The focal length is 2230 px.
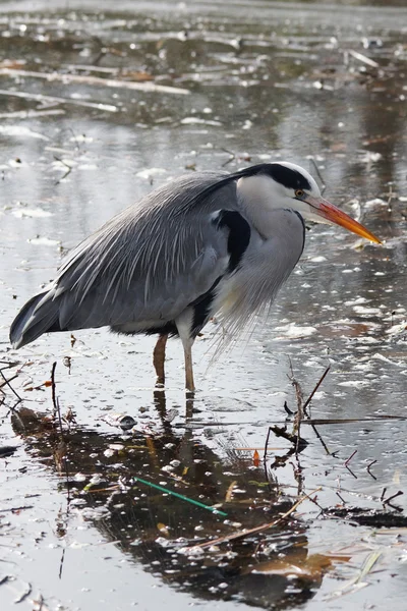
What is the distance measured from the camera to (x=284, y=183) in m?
10.3

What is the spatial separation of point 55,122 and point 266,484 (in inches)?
531

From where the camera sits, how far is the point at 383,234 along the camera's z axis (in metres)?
14.6

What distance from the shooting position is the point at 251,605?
6.50 metres

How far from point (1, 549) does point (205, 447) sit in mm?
1977

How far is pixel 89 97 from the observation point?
23.9 meters

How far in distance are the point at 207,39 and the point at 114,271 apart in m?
21.0

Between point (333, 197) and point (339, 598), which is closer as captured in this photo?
point (339, 598)

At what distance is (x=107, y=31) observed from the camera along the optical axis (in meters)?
32.7

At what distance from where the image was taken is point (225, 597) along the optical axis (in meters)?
6.58

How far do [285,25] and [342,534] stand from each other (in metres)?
26.1

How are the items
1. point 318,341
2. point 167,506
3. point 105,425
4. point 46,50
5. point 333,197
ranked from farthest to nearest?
point 46,50, point 333,197, point 318,341, point 105,425, point 167,506

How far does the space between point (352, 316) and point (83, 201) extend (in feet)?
15.7

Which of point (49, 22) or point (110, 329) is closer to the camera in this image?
point (110, 329)

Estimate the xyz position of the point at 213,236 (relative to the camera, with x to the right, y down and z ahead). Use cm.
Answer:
(4, -32, 1034)

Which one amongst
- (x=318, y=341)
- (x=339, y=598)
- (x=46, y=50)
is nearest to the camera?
(x=339, y=598)

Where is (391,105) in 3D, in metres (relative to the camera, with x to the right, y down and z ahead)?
(1.93, -2.06, 22.95)

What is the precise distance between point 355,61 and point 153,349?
54.9 feet

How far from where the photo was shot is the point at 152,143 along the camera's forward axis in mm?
19891

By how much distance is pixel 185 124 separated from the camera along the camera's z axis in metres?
21.2

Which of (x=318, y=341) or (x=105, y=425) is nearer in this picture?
(x=105, y=425)

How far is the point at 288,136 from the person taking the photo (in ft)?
66.5

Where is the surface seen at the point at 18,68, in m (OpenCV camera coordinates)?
(-2.19, -2.80, 26.44)
